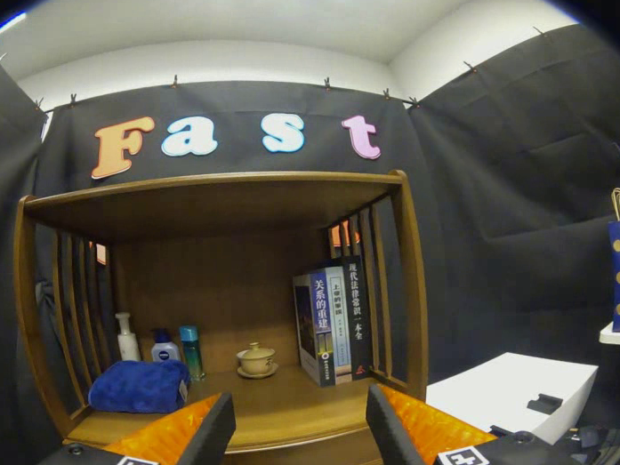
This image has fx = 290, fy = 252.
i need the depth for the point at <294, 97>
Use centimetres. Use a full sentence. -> The camera is separated from the point at <294, 97> by 130.4 cm.
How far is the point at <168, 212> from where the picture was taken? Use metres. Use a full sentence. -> The z-distance from the camera to the point at <168, 212> is 0.477 m.
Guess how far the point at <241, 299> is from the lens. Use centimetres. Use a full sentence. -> From where the picture was taken, the point at <241, 299> is about 70.4 cm away.
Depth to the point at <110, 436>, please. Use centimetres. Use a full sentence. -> Looking through the camera, the point at <110, 436> is about 25.1 cm away.
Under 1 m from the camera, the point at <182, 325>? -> Yes
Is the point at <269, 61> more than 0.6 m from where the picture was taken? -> Yes
